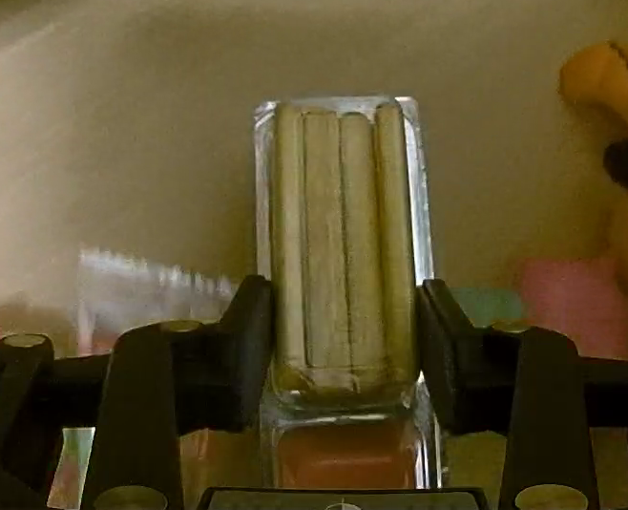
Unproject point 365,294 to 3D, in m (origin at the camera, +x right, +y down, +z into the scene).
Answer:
(0.010, 0.008, 0.138)

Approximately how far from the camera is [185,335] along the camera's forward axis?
0.339 ft

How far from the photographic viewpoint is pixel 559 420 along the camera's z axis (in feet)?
0.258

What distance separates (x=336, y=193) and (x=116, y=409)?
2.93 inches

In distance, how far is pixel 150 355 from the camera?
0.315 feet

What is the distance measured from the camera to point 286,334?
5.29 inches

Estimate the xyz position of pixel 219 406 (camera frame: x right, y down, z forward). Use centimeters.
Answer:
(-1.3, 2.2, 10.2)

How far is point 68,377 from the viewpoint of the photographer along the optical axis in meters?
0.094

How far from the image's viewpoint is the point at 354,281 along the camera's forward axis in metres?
0.139

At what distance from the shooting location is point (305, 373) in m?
0.133

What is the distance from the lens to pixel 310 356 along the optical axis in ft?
0.440

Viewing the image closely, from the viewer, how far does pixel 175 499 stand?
2.64 inches

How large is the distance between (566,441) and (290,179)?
3.34 inches

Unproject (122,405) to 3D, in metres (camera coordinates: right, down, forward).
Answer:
(-0.023, 0.019, 0.084)
